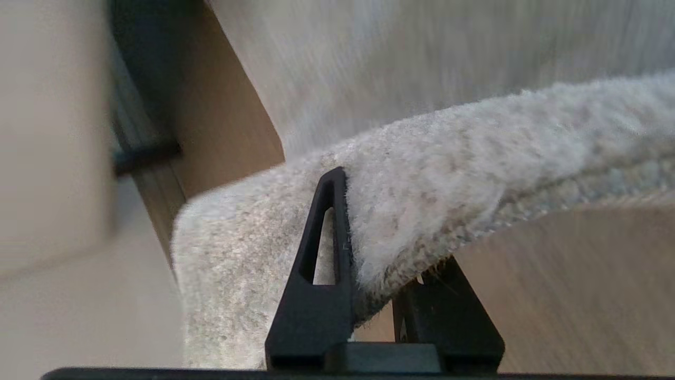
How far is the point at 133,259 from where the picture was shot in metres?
0.63

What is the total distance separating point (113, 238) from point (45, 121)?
0.40 metres

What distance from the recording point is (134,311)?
23.41 inches

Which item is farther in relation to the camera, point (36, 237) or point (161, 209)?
point (161, 209)

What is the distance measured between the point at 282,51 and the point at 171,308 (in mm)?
543

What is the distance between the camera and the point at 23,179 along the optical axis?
33.8cm

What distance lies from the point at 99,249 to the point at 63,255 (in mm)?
96

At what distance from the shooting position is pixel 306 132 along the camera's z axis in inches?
11.55

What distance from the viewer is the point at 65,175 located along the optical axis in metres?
0.36

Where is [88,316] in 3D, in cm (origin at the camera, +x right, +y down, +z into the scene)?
(-41.3, 20.8, 55.8)

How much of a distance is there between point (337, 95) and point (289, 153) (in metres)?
0.09

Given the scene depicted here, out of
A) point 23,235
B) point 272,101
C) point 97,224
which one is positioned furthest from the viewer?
point 97,224

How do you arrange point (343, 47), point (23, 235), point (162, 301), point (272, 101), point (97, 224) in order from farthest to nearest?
1. point (162, 301)
2. point (97, 224)
3. point (23, 235)
4. point (272, 101)
5. point (343, 47)

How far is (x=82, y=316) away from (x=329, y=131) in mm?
560

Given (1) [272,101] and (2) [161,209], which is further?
(2) [161,209]

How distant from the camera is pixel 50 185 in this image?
1.188 ft

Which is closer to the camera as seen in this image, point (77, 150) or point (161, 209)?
point (77, 150)

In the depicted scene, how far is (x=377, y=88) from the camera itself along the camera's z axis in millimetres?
234

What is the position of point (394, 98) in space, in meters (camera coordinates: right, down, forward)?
(0.039, -0.063, 0.232)

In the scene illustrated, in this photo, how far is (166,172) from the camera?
0.61 metres

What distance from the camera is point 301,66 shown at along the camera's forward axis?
27.6cm

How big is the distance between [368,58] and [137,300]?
0.60m

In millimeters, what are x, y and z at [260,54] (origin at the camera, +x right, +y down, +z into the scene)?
(-72, -127, 312)
